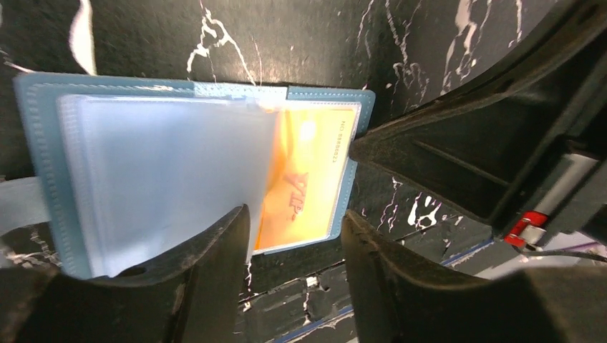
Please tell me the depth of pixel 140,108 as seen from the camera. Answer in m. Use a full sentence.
By my estimate, pixel 140,108 is 0.128 m from the camera.

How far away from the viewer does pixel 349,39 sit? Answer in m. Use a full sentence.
The camera is separated from pixel 349,39 by 0.156 m.

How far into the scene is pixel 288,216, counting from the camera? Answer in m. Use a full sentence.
The estimated depth of pixel 288,216 from the camera is 0.189 m.

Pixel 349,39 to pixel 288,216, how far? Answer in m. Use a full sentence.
Pixel 349,39 and pixel 288,216 sit about 0.105 m from each other.

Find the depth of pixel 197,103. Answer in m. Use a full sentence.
The scene depth at pixel 197,103 is 0.137 m.

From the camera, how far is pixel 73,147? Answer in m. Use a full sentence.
From the viewpoint of this photo, pixel 73,147 is 0.123 m away.

